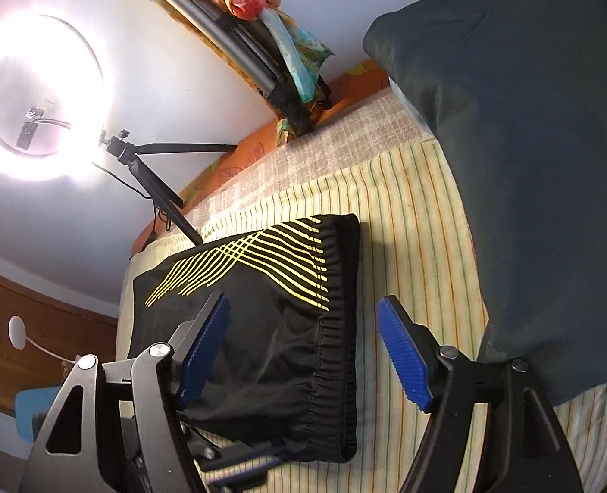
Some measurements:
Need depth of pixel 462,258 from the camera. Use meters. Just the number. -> 0.144
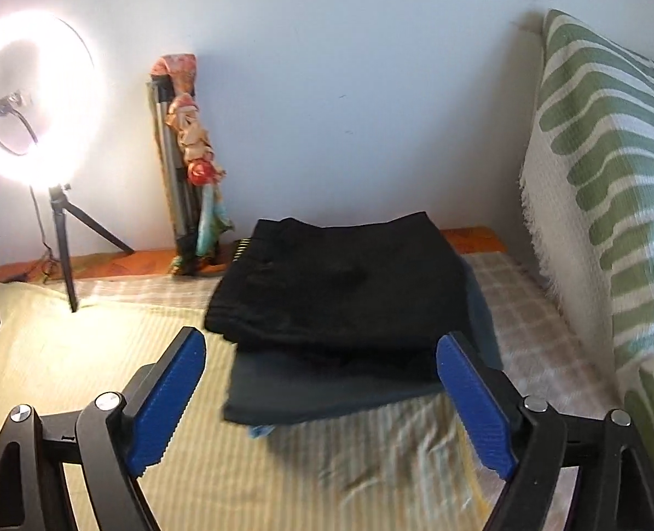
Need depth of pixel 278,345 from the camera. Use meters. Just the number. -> 0.274
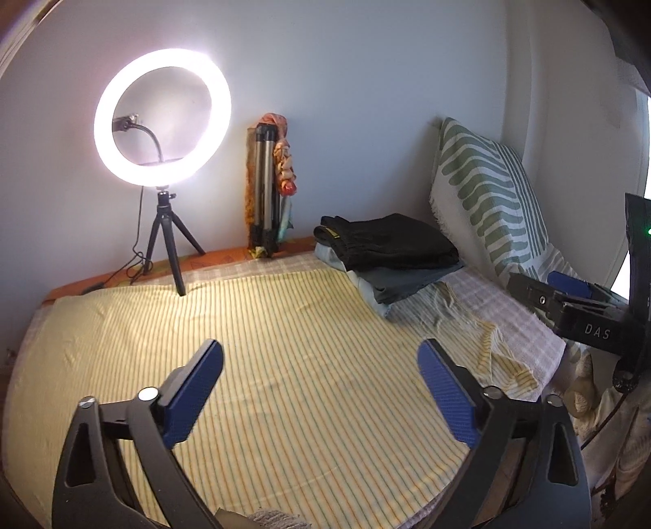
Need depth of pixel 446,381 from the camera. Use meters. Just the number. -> 0.076
